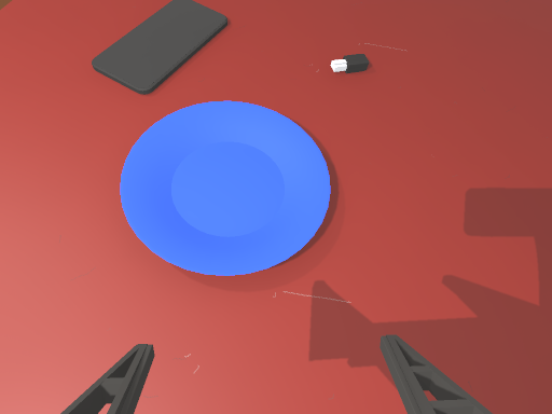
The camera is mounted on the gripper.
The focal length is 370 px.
Could you work out the distance between the plug at column 350, row 64 and the phone at column 160, row 45? Reply in plain English. About 8.4 inches.
Could you work out the distance between the spot at pixel column 113, row 121 and the plate at column 224, row 188? Reply in plain English. About 5.3 inches.
Could you work out the distance between the spot at pixel column 64, row 126 and the spot at pixel column 220, row 207? Reply in plain English. About 6.8 inches.
Could you work out the distance between the spot at pixel column 31, row 323 and the spot at pixel column 284, row 149? Reply in plain English. About 9.6 inches.
Could you work out the distance between the spot at pixel column 483, row 183 and the spot at pixel column 527, row 41? Reply in plain English. About 10.6 inches.
Tell me how far into the scene the plug at column 350, row 64 sits, measured from the camera. Reply in plain English. That's 16.2 inches.
Of the phone at column 160, row 45 and the plate at column 224, row 188, which lies nearer to the camera? Reply in plain English. Closer: the plate
What depth would a depth sensor at the camera report for the spot at pixel column 527, row 41? Reply in plain English. I'd estimate 19.2 inches.
